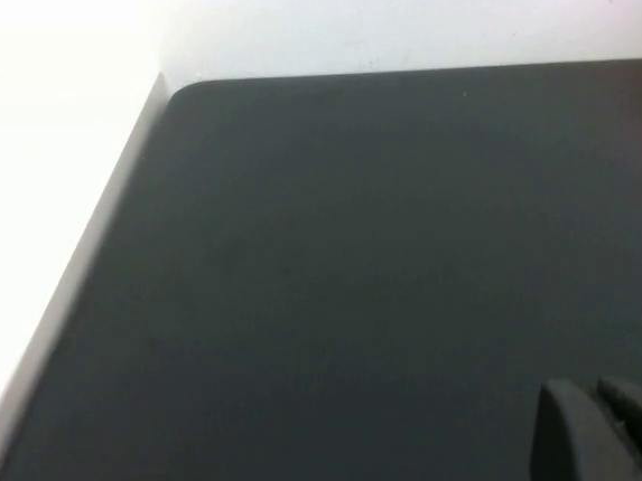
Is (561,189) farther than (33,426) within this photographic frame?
Yes

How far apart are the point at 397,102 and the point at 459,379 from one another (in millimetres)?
270

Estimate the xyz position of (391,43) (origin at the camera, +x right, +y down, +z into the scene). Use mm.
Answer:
(58, -162, 559)

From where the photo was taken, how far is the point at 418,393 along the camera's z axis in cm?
31.3

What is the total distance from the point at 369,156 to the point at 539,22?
195 millimetres

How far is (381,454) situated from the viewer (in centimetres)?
29.1

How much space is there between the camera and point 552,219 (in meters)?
0.402

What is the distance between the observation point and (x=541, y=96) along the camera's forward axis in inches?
20.17

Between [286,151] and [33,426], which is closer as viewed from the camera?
[33,426]

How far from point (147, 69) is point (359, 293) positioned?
33.0 centimetres

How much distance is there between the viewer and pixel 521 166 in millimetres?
447

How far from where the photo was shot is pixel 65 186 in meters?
0.463

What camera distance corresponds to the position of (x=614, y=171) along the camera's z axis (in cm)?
43.3

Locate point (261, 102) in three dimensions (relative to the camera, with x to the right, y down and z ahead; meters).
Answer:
(-0.047, -0.110, 0.543)

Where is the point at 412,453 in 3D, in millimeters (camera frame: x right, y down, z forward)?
(40, 92, 290)

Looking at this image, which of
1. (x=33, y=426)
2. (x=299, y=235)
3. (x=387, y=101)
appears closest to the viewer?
(x=33, y=426)

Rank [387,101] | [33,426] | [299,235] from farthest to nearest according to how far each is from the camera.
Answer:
[387,101]
[299,235]
[33,426]

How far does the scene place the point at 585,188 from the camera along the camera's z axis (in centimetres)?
42.2

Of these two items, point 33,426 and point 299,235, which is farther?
point 299,235

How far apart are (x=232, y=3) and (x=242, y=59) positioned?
46 mm

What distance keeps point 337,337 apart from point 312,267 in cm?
5.5

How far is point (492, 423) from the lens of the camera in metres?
0.298

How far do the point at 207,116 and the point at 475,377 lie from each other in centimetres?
31.1
